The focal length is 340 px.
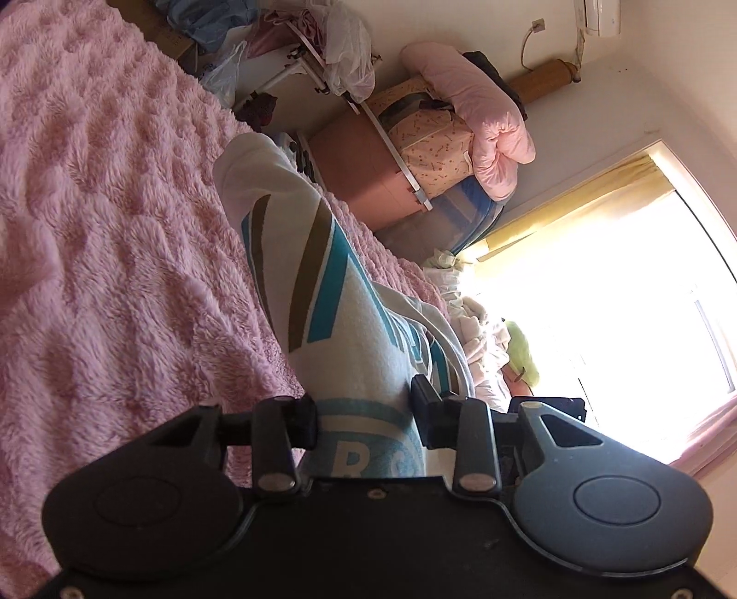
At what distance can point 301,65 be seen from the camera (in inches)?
45.18

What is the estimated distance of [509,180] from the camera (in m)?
1.50

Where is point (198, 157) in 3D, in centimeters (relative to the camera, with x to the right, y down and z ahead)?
(-29.1, -23.2, 46.9)

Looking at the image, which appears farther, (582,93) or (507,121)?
(582,93)

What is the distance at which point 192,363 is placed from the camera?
29.7cm

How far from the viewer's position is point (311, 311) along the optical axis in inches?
4.57

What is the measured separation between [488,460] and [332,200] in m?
1.02

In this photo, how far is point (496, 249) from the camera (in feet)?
5.50

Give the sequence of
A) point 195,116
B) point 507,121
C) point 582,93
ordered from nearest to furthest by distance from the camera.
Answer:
point 195,116 → point 507,121 → point 582,93

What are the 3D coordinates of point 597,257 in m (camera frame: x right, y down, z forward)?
(1.216, -0.235, 1.619)

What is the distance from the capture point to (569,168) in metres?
1.60

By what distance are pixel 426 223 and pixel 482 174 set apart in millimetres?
407

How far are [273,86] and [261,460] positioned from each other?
162.3cm

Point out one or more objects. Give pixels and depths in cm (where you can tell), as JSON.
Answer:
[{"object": "bright window", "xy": [622, 300]}, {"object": "small white garment", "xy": [323, 258], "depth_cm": 11.9}, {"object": "pink storage box", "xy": [364, 180], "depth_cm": 142.0}, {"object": "pink fluffy blanket", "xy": [115, 231], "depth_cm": 26.4}]

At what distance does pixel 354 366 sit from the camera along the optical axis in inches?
4.42

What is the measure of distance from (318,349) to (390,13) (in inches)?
67.26

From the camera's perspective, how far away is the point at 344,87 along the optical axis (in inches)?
44.84

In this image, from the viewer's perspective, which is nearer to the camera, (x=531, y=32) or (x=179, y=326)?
(x=179, y=326)
